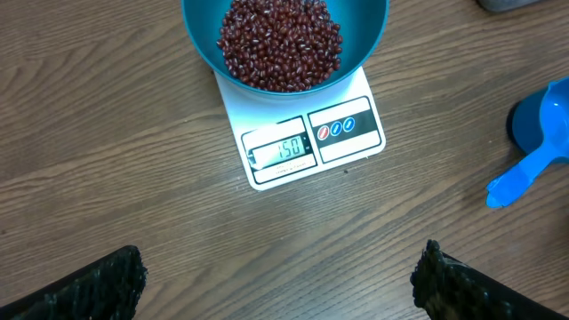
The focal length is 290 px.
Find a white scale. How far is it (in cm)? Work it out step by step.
Position in the image: (308, 132)
Endpoints: (234, 133), (370, 90)
Size in pixels = √((370 − 234)² + (133 − 90)²) = 143 px
Physical size ≈ 15.1 cm
Distance from the camera = focal length × physical size ÷ size in pixels = 290 × 15.1 ÷ 143 = 30.6 cm
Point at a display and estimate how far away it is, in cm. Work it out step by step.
Position in the image: (283, 150)
Endpoints: (255, 159), (302, 144)
Size in pixels = √((302 − 255)² + (159 − 144)²) = 49 px
Physical size ≈ 5.1 cm
Distance from the camera = focal length × physical size ÷ size in pixels = 290 × 5.1 ÷ 49 = 30.2 cm
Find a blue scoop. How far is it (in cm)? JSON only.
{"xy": [508, 187], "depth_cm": 27.3}
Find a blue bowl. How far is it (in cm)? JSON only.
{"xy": [360, 14], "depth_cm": 27.1}
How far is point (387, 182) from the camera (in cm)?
31.9
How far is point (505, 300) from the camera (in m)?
0.06
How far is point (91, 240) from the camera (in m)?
0.31
